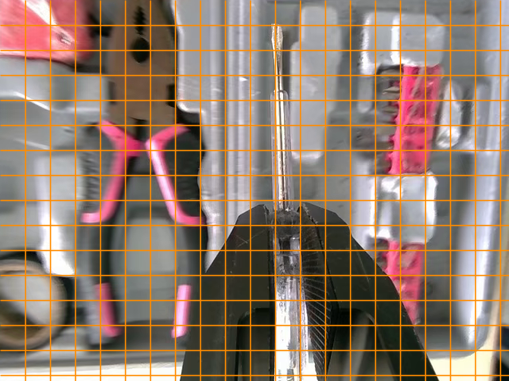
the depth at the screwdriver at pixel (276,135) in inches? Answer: ~4.1 inches.
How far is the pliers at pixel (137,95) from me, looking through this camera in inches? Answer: ~4.9 inches.
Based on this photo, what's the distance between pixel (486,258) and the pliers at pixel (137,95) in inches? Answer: ~6.7 inches.
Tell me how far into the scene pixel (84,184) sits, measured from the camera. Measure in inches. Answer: ~5.1 inches.
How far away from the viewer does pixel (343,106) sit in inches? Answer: ~5.5 inches.
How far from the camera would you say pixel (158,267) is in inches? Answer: ~5.6 inches.
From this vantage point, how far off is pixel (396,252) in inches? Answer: ~5.6 inches.
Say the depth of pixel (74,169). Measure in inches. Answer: ~5.1 inches.
